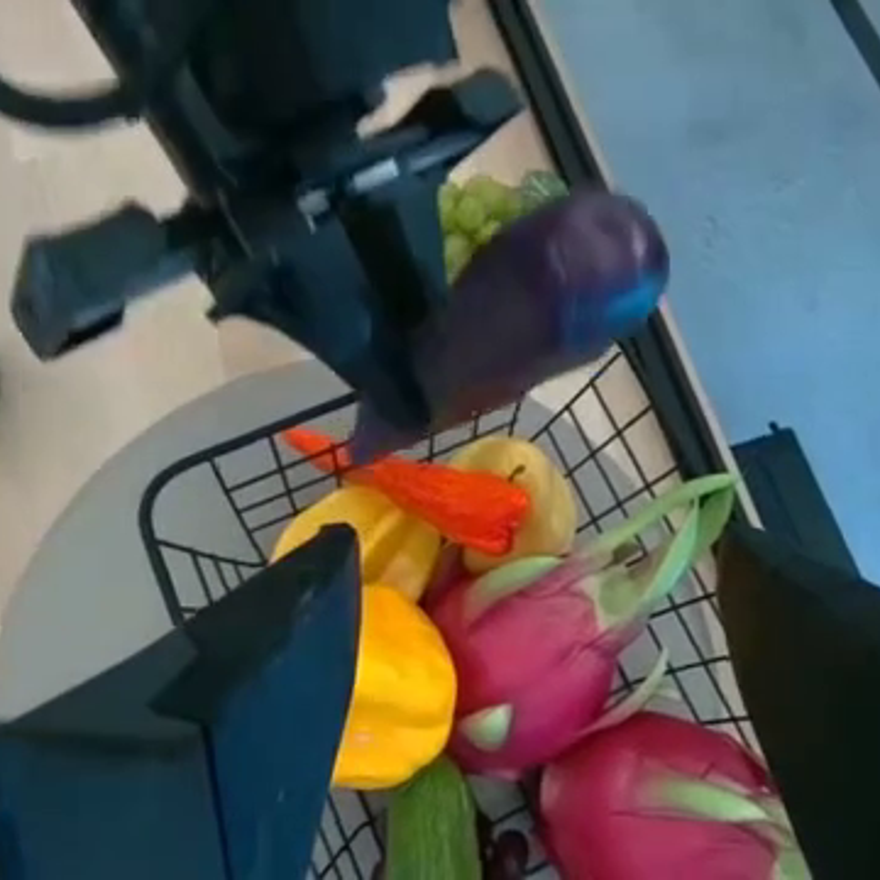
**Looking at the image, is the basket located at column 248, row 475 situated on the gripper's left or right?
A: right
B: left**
B

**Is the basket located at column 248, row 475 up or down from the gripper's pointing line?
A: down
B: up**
A

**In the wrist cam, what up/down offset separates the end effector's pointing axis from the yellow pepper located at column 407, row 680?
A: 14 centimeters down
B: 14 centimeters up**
A

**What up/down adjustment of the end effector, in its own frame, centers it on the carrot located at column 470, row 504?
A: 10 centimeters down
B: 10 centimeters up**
A

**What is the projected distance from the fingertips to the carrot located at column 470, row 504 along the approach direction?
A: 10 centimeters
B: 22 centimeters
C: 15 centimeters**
B

